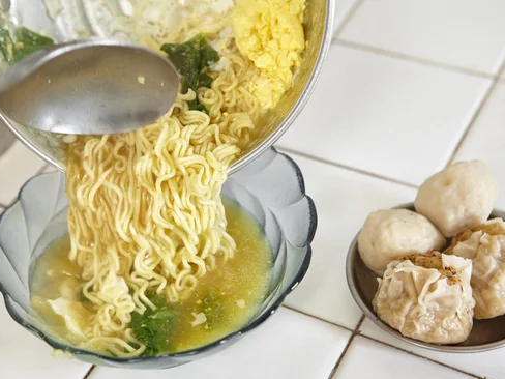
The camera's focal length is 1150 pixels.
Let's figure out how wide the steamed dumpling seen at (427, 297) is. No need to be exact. 5 centimeters
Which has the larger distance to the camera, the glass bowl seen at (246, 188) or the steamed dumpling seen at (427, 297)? The glass bowl
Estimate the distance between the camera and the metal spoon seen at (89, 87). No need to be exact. 56 centimeters
